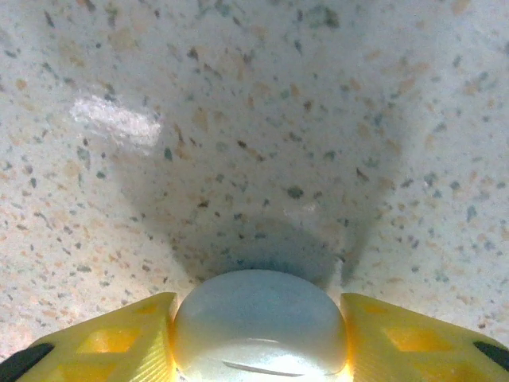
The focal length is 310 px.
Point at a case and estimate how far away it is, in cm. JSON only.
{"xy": [259, 322], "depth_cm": 7.1}
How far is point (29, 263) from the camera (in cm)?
9.7
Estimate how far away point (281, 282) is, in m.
0.077
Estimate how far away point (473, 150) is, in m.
0.065
